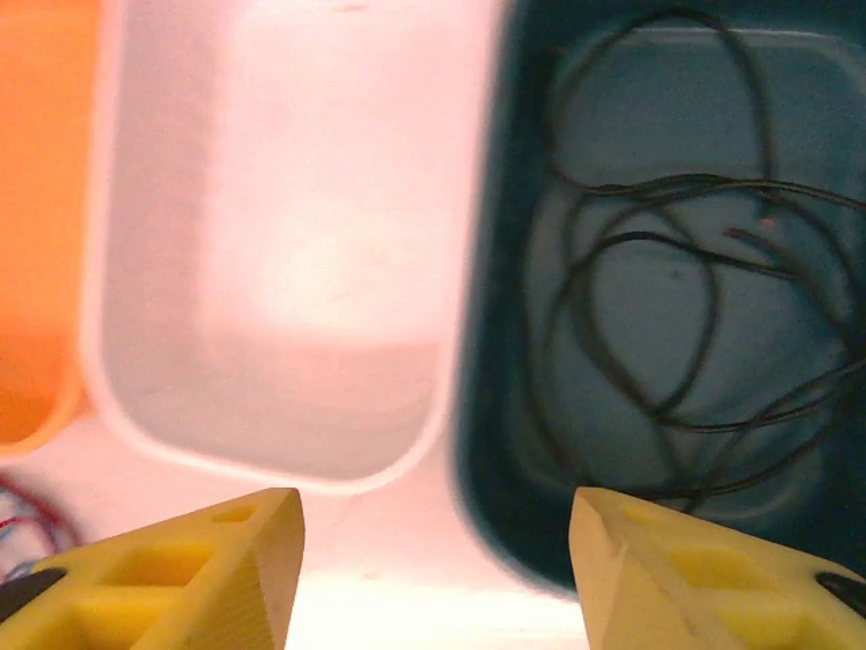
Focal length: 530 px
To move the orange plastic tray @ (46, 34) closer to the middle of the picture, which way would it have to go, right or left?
right
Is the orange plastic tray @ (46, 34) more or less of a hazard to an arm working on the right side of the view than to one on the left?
less
